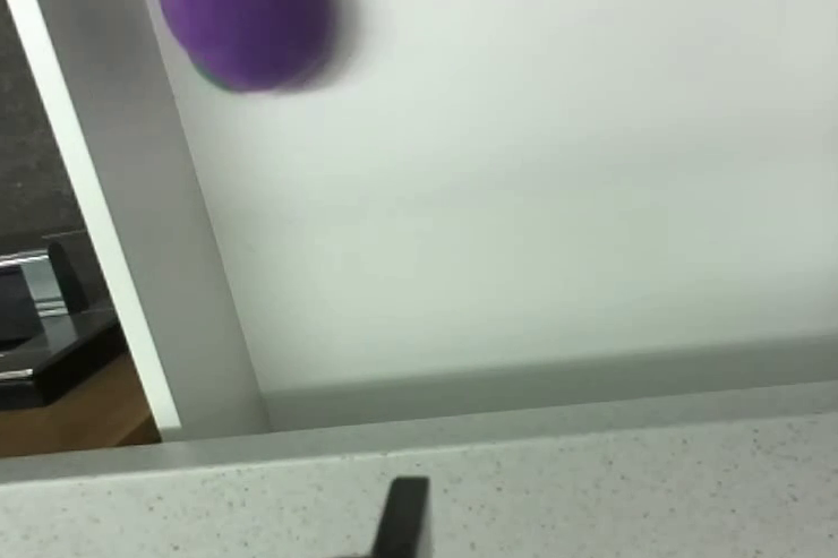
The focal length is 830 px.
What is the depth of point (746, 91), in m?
0.41
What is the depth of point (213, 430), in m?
0.44
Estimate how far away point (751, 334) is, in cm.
45.4
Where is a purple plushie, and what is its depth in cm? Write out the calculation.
Pixel: (257, 34)
Edges: (178, 40), (332, 40)
Size in the image = 332 - 178 = 154 px
True size ≈ 7.0 cm
Distance from the camera = focal length · true size / size in the image = 830 · 7.0 / 154 = 37.7 cm
